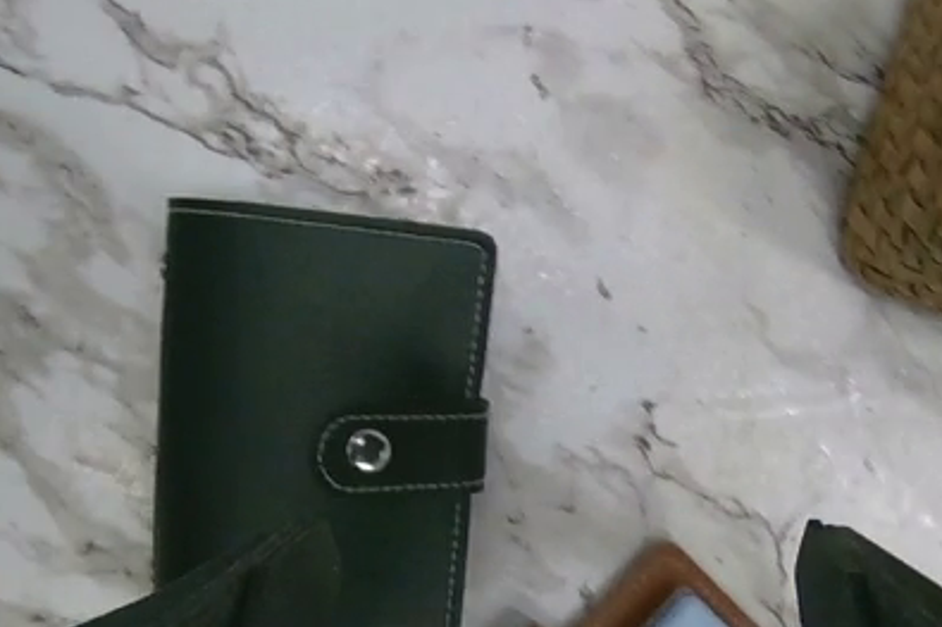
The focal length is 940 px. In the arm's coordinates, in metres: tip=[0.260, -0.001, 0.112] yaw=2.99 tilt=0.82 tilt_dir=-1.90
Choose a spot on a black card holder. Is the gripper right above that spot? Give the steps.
Black card holder: at (325, 334)
Where the gripper would land: (511, 472)
Gap right in the picture ≈ -0.044 m
Gap up in the picture ≈ 0.036 m
Picture right, in the arm's axes = (cos(yaw), sin(yaw)) = (cos(2.99), sin(2.99)) = (-0.989, 0.151)
Picture up, in the arm's axes = (-sin(yaw), cos(yaw)) = (-0.151, -0.989)
Move = gap right × picture right + gap up × picture up = -0.044 × (-0.989, 0.151) + 0.036 × (-0.151, -0.989) = (0.038, -0.042) m
New position = tip + move = (0.260, -0.001) + (0.038, -0.042) = (0.298, -0.043) m
Distance to move = √(0.038² + (-0.042)²) = 0.057 m
Lined up (within 0.02 m)? 0.057 ≥ 0.02, so no
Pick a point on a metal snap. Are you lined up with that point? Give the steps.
Metal snap: at (368, 451)
Where the gripper would land: (511, 472)
Gap right in the picture ≈ -0.035 m
Gap up in the picture ≈ 0.010 m
Picture right, in the arm's axes = (cos(yaw), sin(yaw)) = (cos(2.99), sin(2.99)) = (-0.989, 0.151)
Picture up, in the arm's axes = (-sin(yaw), cos(yaw)) = (-0.151, -0.989)
Move = gap right × picture right + gap up × picture up = -0.035 × (-0.989, 0.151) + 0.010 × (-0.151, -0.989) = (0.033, -0.015) m
New position = tip + move = (0.260, -0.001) + (0.033, -0.015) = (0.293, -0.016) m
Distance to move = √(0.033² + (-0.015)²) = 0.036 m
Lined up (within 0.02 m)? 0.036 ≥ 0.02, so no
